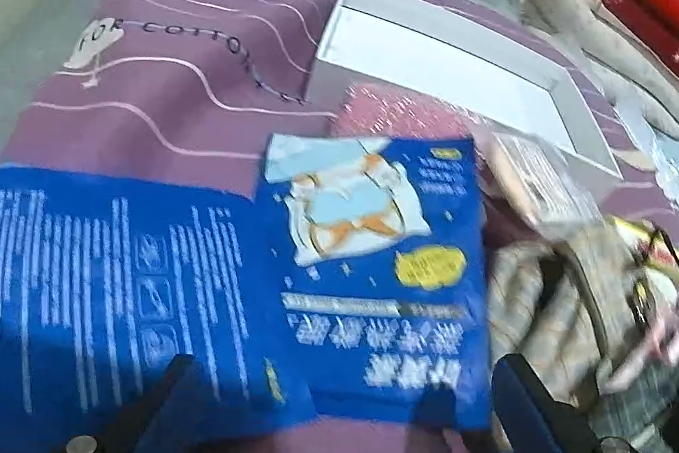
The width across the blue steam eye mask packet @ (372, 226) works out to 7.7 cm.
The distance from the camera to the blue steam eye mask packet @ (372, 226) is 17.0 cm.
